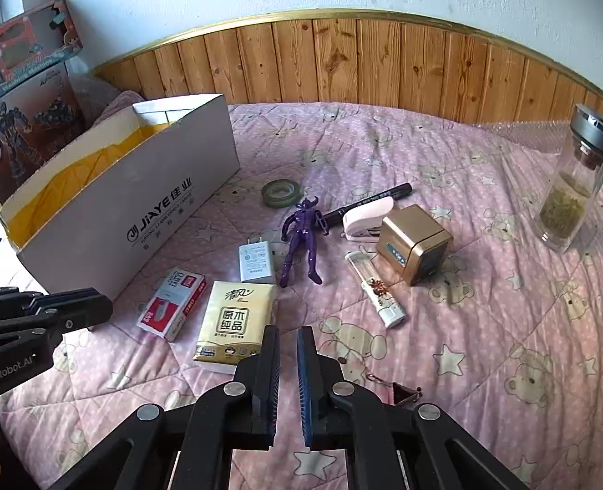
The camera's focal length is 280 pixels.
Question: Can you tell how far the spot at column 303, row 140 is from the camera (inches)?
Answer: Roughly 17.8 in from the viewpoint.

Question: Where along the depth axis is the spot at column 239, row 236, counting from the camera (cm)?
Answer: It's roughly 30.1 cm from the lens.

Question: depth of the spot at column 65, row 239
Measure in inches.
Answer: Roughly 7.5 in.

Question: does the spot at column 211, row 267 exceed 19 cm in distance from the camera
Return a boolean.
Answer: true

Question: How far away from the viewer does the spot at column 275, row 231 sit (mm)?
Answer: Roughly 302 mm from the viewpoint.

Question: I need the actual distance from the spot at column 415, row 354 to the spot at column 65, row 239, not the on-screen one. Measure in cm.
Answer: Approximately 32.1 cm.

